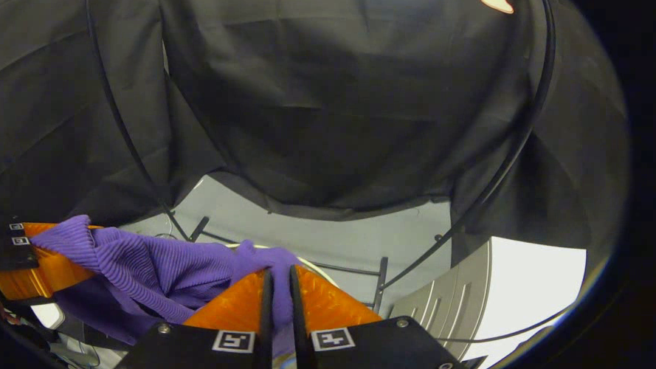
<question>I need to know which is nearer the camera, point 304,80 or point 426,206. Use a full sentence.</question>
<answer>In this photo, of point 304,80 and point 426,206, the one closer to the camera is point 304,80.</answer>
<question>From where the camera stands, is point 417,68 or point 210,201 closer? Use a full sentence.</question>
<answer>The nearer to the camera, of point 417,68 and point 210,201, is point 417,68.</answer>
<question>depth check: point 382,232 beyond point 198,133? (Y/N)</question>
<answer>Y</answer>
